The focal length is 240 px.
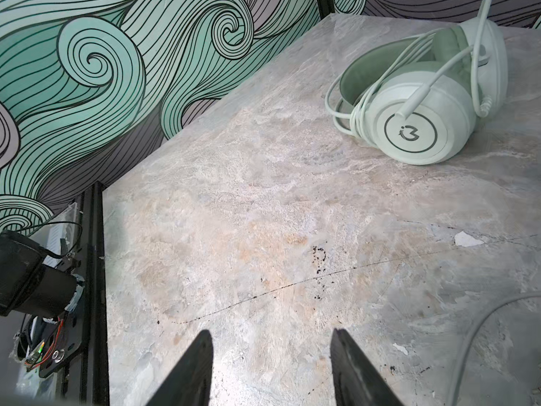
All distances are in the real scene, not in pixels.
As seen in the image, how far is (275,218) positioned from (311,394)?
18.3 cm

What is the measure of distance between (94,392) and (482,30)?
1.738 feet

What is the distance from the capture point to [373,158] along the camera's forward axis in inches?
12.70

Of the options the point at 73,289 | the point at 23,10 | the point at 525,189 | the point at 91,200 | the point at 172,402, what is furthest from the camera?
the point at 91,200

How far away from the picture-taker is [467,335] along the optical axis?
191 millimetres

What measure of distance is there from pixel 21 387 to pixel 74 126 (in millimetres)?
457

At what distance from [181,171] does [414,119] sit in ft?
1.334

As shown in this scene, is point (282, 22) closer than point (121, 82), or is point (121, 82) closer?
point (121, 82)

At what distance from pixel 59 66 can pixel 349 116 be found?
1.859 ft

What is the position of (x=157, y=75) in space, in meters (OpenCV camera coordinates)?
(-0.262, -0.279, 0.567)

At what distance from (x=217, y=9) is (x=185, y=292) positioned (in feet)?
1.886

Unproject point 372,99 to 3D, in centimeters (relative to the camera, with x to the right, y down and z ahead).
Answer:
(11.4, -10.8, 27.3)

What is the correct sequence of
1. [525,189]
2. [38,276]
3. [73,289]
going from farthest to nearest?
[73,289]
[38,276]
[525,189]

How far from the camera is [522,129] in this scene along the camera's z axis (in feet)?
0.869

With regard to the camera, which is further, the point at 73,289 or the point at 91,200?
the point at 91,200

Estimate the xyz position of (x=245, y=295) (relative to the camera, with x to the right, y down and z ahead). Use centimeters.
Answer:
(-2.8, 10.1, 28.5)

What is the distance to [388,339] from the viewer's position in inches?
8.26

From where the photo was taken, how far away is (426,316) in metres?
0.208

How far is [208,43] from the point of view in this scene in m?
0.581

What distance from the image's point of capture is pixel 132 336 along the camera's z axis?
0.317 m

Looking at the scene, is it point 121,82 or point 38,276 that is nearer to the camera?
point 38,276

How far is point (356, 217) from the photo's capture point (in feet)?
0.936

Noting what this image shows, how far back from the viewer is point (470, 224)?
23.4 centimetres
